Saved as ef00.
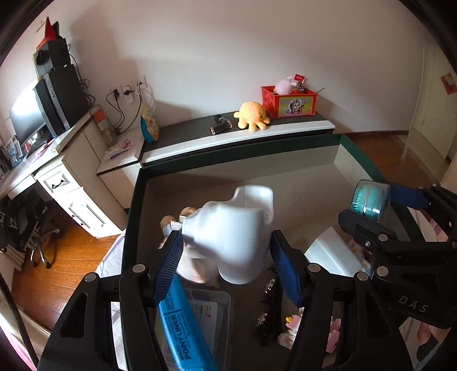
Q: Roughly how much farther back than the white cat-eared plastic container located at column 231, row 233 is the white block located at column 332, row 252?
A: 2.1 centimetres
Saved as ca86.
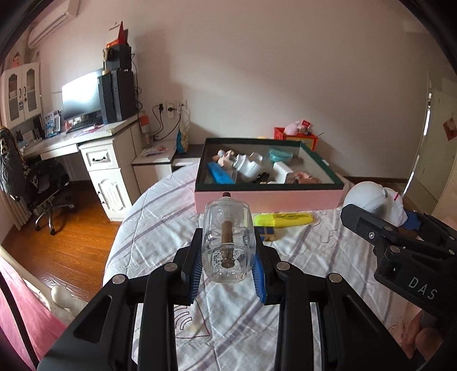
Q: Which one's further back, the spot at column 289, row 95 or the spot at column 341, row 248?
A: the spot at column 289, row 95
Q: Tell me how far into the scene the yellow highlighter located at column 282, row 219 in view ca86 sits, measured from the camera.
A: 26.7 centimetres
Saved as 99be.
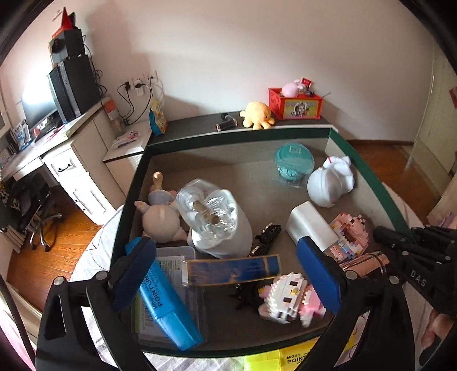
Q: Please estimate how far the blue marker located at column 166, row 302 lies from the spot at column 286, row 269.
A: 10.9 centimetres
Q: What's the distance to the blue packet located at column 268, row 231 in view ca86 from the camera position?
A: 24.7 centimetres
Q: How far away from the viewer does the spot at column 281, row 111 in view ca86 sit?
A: 130.6 centimetres
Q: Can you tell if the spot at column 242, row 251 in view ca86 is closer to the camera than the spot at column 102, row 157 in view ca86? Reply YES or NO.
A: YES
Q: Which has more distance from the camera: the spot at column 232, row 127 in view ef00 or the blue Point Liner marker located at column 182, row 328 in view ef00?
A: the spot at column 232, row 127 in view ef00
